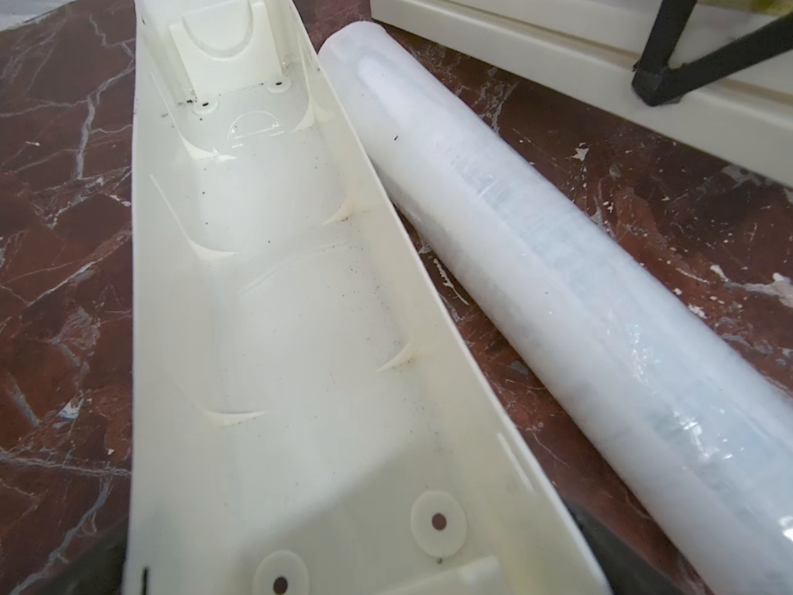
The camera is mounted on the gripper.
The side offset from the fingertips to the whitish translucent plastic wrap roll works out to 127 mm right.
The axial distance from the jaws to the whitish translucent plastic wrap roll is 14 mm.
